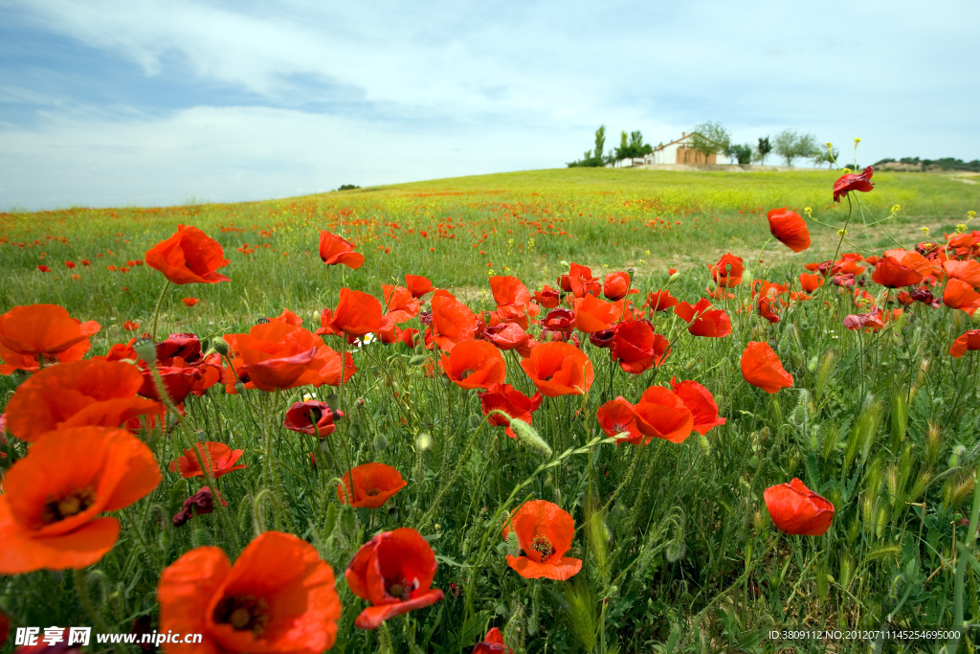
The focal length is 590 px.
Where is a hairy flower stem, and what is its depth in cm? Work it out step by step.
Position in the image: (158, 308)
Edge pixels: (151, 337), (167, 280)
Apparent size = sqrt((167 - 151)**2 + (337 - 280)**2) = 59 px
Physical size ~ 4.9 cm
Distance = focal length * physical size / apparent size = 590 * 4.9 / 59 = 49.0 cm
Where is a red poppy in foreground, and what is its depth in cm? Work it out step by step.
Position in the image: (393, 576)
Edge pixels: (357, 626), (420, 535)
Apparent size = sqrt((420 - 357)**2 + (626 - 535)**2) = 111 px
Physical size ~ 6.6 cm
Distance = focal length * physical size / apparent size = 590 * 6.6 / 111 = 35.1 cm
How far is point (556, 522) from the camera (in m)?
0.499
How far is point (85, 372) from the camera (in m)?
0.381
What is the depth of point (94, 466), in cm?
31.8
